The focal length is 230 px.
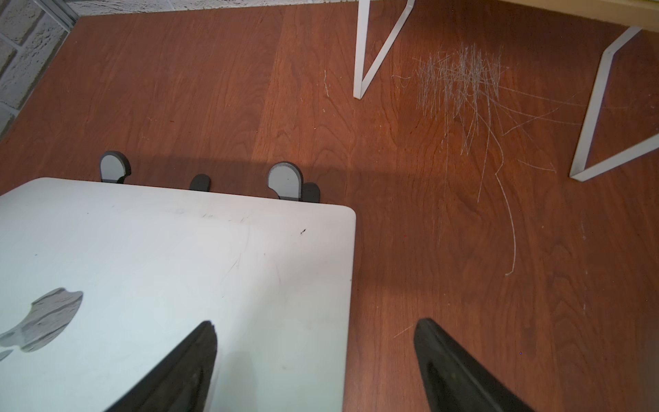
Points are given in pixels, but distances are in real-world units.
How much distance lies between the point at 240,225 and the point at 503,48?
0.466m

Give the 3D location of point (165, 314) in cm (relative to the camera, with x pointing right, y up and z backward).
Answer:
(-9.2, -6.3, -13.9)

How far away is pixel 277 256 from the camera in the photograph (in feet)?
0.508

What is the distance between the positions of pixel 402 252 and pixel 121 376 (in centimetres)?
26.2

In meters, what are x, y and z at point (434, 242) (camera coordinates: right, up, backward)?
(0.141, -0.046, -0.280)

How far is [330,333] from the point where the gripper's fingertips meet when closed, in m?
0.038

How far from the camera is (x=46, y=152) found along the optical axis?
0.429 m

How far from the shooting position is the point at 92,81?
483mm

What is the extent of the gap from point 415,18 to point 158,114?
0.490 m

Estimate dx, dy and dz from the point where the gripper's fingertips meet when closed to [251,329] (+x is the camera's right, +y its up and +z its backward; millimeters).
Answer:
(-39, -17, -36)

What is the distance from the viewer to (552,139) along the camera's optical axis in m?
0.304

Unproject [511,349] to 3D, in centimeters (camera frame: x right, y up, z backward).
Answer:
(19.9, -14.1, -23.6)

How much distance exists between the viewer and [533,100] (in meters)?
0.326

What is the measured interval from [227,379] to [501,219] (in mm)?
320

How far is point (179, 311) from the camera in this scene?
0.456 ft

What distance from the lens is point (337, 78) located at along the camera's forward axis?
390mm

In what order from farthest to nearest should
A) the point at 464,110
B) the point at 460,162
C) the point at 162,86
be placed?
1. the point at 162,86
2. the point at 464,110
3. the point at 460,162

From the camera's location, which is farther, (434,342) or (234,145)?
(234,145)

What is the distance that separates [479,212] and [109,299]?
1.191 ft

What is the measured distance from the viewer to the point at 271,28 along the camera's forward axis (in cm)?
46.1

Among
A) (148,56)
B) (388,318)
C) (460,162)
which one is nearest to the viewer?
(388,318)

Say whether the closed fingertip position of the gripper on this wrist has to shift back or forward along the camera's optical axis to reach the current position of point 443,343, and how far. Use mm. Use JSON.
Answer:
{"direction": "back", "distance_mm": 18}

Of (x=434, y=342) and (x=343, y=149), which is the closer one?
(x=434, y=342)

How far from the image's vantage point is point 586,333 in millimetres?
233

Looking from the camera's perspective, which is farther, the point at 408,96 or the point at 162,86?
the point at 162,86

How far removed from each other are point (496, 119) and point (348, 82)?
0.224m

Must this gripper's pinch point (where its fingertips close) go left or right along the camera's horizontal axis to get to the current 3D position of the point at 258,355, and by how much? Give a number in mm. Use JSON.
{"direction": "left", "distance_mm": 33}
